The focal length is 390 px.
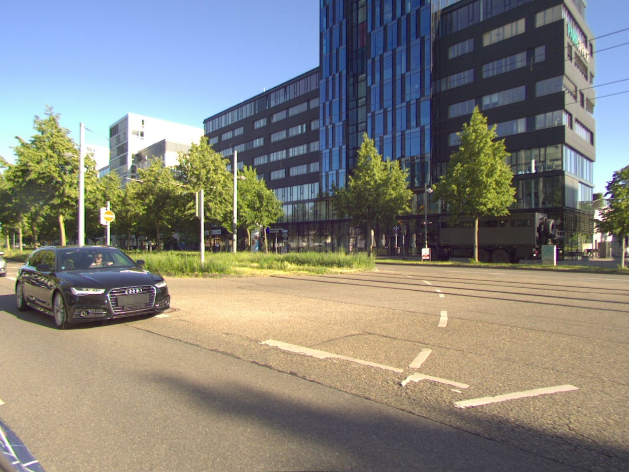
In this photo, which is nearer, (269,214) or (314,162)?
(269,214)

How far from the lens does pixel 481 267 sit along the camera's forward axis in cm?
2580

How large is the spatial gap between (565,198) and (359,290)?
3444 centimetres

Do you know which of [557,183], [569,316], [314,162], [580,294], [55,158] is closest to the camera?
[569,316]

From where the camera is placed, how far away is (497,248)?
30645 millimetres

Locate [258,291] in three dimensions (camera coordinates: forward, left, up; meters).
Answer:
(12.09, 1.75, -1.67)

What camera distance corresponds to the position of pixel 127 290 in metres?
7.54

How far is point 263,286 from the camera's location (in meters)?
13.4

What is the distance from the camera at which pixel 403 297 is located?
9.97 m

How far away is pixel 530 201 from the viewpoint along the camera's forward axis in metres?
39.7

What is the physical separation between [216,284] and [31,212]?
30090 millimetres

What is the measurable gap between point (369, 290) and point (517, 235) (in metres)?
22.2

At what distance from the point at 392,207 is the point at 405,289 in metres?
23.5

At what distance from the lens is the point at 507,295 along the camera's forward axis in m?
10.4

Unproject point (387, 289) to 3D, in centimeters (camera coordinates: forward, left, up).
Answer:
(1166, -215, -154)

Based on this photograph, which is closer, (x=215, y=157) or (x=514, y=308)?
(x=514, y=308)

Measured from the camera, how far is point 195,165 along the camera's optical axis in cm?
3467

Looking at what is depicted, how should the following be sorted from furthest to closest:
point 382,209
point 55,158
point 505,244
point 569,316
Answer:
point 382,209 → point 505,244 → point 55,158 → point 569,316

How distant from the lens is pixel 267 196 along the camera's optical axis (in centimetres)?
2807

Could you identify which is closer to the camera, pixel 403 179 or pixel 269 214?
pixel 269 214

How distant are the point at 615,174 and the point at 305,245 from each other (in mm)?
44654

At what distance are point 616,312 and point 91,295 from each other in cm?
998

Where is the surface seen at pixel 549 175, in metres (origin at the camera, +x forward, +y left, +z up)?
(38.01, -22.55, 5.66)
